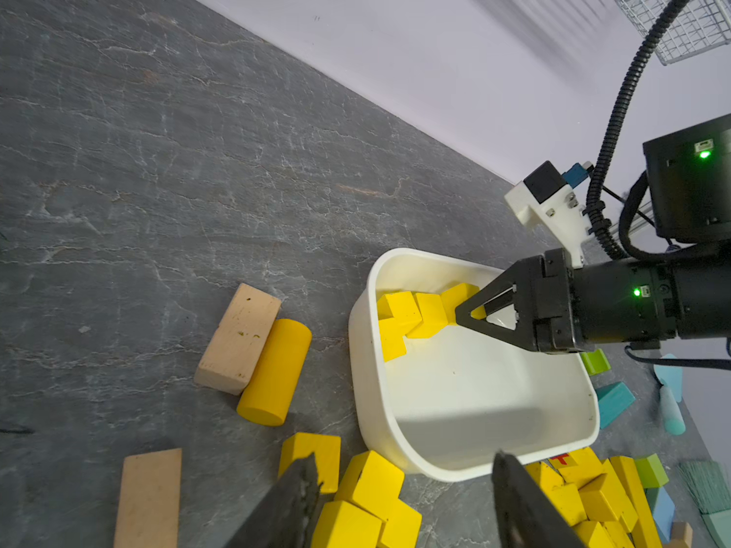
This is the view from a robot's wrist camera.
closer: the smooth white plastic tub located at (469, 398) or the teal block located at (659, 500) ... the smooth white plastic tub
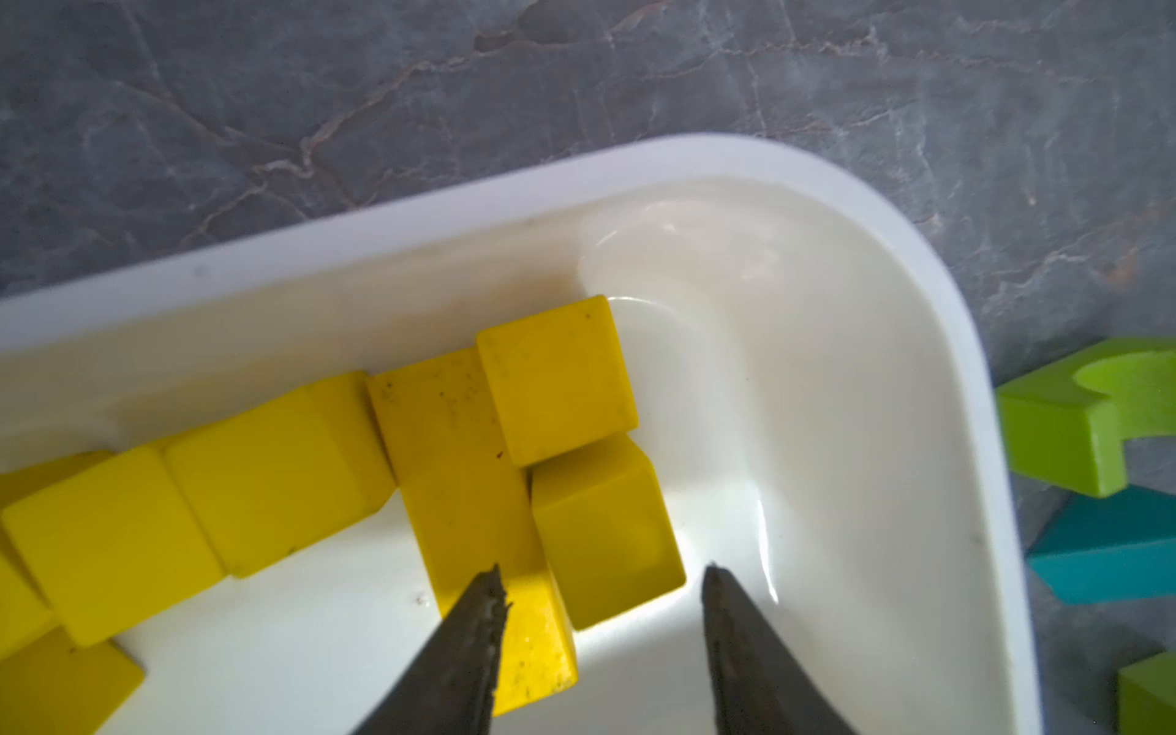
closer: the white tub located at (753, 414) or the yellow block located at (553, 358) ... the yellow block
